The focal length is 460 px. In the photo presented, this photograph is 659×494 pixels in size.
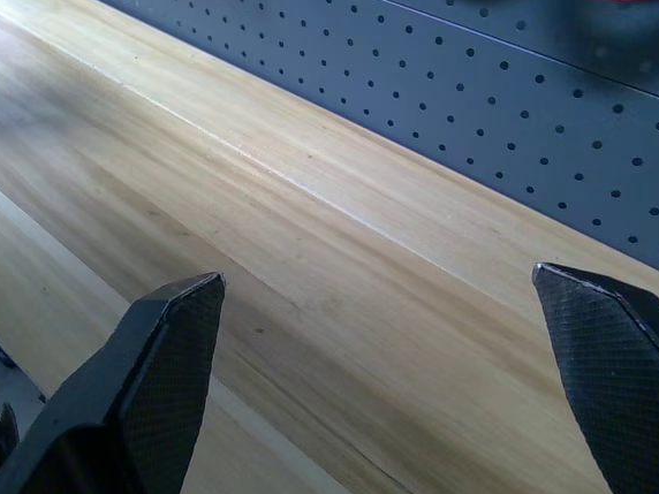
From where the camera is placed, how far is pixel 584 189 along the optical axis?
0.974 feet

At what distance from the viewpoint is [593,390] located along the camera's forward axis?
78mm

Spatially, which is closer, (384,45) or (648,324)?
(648,324)

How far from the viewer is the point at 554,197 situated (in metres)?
0.31

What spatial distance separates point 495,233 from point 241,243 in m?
0.16

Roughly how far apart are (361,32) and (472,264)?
198 mm

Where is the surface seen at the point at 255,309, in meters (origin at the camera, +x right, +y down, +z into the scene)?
(-0.039, 0.032, 0.235)

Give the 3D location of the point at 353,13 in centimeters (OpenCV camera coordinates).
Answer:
(1.8, -17.5, 33.8)

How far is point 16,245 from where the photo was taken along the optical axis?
0.26 meters

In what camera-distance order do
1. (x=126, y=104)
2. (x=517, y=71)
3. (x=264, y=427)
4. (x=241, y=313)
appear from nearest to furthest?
(x=264, y=427) < (x=241, y=313) < (x=517, y=71) < (x=126, y=104)

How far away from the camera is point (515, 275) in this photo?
265mm

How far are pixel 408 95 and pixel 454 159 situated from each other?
6.1 centimetres

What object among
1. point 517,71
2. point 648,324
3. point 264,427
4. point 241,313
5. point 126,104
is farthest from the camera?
point 126,104

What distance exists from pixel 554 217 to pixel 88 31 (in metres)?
0.49

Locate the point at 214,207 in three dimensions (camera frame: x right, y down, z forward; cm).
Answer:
(-7.3, -2.5, 29.1)

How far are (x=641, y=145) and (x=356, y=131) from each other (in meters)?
0.20

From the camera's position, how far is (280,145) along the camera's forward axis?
34.9 cm

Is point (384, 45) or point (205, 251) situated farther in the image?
point (384, 45)

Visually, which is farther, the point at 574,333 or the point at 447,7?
the point at 447,7

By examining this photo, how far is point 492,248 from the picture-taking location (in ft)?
0.92

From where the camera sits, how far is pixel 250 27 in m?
0.41

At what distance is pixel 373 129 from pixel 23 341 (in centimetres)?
28.8

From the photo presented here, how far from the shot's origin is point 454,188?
320 millimetres
